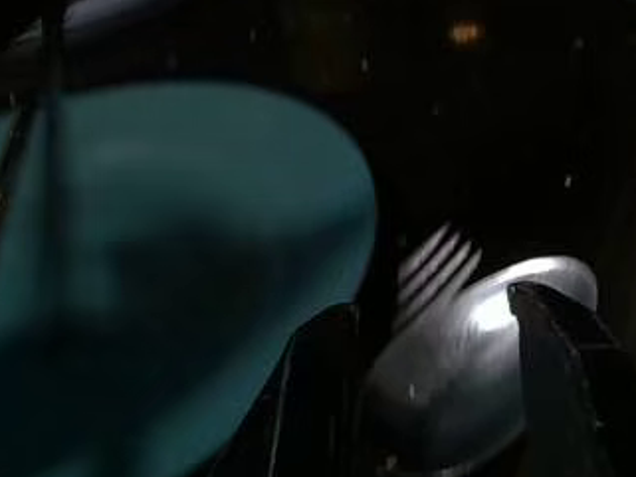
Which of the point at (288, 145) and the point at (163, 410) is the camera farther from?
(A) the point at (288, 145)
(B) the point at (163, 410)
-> (A)
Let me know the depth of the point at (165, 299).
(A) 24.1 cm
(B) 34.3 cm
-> (A)
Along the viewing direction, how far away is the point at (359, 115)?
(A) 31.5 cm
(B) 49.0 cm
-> (A)
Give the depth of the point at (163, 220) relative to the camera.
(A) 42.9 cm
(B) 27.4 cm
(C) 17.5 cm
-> (B)
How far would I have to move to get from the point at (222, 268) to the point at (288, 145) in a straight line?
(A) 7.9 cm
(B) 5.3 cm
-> (B)
